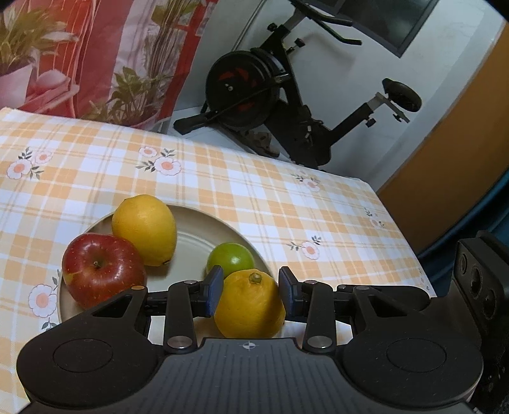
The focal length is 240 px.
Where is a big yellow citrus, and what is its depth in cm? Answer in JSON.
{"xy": [250, 306], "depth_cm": 14.1}
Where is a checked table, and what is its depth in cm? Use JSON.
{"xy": [286, 207], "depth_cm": 36.2}
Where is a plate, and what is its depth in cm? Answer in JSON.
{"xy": [204, 223], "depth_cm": 24.3}
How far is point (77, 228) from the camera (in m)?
0.192
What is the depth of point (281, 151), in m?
1.449
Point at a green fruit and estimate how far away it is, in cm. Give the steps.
Location: (232, 256)
Edges: (206, 266), (250, 251)
Span in pixels = sqrt((250 - 206)**2 + (266 - 251)**2) = 46 px
True span ~ 4.2 cm
Distance from the camera = focal length * true span / span in pixels = 240 * 4.2 / 46 = 21.9 cm
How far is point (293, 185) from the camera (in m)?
0.413
